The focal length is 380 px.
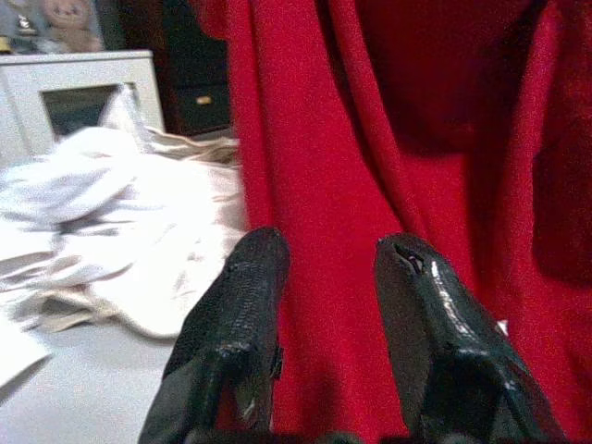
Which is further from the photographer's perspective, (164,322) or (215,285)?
(164,322)

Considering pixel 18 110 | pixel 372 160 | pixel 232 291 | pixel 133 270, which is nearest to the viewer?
pixel 232 291

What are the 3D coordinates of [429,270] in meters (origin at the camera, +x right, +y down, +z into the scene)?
(0.025, 0.010, 0.073)

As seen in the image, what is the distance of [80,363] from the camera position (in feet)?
0.79

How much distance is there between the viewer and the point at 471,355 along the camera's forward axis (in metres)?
0.06

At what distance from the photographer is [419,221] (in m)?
0.19

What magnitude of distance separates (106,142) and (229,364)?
371mm

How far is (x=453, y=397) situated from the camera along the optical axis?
0.06 meters

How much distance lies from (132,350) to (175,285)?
0.168 ft

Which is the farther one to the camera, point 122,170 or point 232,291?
point 122,170

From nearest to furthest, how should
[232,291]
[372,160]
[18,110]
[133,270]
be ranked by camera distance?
[232,291], [372,160], [133,270], [18,110]

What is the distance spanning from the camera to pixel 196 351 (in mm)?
60

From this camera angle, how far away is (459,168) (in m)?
0.22

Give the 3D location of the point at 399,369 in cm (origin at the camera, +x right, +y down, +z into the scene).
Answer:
(2.1, 3.1, 7.8)

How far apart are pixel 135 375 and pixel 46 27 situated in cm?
134.3

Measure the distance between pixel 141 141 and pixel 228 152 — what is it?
4.30 inches

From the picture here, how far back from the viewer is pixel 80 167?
33.5cm

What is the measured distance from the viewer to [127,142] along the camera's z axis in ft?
1.29

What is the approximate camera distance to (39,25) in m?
1.15

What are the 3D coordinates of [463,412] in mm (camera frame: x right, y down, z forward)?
(27, 32, 61)

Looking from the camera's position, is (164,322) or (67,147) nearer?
(164,322)

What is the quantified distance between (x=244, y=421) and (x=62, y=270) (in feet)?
0.94

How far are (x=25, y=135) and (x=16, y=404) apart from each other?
97.2cm
